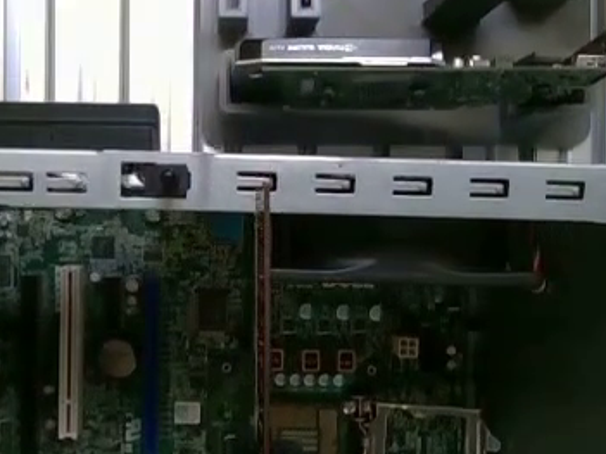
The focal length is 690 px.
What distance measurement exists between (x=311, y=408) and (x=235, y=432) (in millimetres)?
41

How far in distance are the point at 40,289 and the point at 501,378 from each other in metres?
0.23

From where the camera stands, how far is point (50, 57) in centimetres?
34.8

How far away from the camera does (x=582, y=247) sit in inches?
10.83

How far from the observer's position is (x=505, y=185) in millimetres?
203

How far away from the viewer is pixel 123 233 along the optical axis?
1.121ft

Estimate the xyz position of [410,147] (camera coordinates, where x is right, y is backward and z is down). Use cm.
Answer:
(5.6, -37.6, -4.2)

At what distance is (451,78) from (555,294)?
10.1 centimetres

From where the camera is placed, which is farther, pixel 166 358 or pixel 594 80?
pixel 166 358

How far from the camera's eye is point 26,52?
13.63 inches

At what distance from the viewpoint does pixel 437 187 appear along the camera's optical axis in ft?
0.66

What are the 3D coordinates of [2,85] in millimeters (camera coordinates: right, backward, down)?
(-158, -344, -75)

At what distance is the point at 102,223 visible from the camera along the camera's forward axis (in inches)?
13.40

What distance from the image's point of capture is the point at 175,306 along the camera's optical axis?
345 millimetres

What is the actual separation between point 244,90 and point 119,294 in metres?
0.12

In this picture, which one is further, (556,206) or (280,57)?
(280,57)

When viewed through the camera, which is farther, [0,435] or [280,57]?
[0,435]
